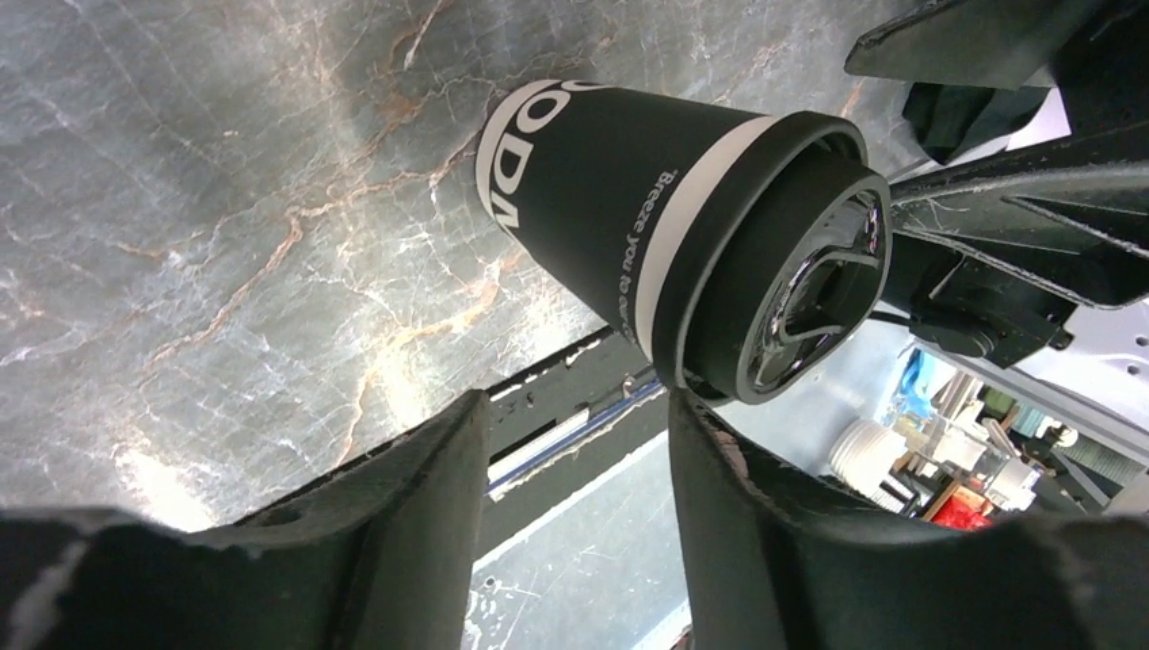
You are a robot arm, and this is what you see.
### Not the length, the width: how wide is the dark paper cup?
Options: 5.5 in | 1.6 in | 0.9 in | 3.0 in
3.0 in

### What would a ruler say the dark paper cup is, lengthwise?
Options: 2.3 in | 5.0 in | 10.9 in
5.0 in

